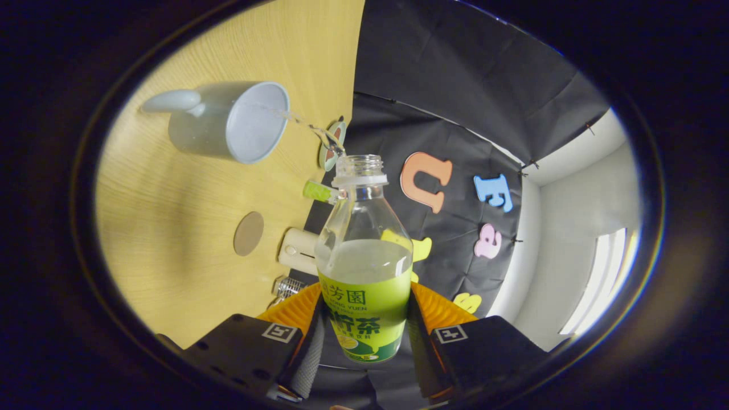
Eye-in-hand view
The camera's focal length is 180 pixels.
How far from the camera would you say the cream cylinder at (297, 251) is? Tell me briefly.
About 46 centimeters from the camera.

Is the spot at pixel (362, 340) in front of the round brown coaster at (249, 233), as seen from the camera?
Yes

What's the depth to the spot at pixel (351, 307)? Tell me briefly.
9 centimeters from the camera.

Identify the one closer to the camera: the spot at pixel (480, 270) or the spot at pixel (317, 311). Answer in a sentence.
The spot at pixel (317, 311) is in front.

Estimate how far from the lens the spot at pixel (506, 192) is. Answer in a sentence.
The camera is 99 centimeters from the spot at pixel (506, 192).

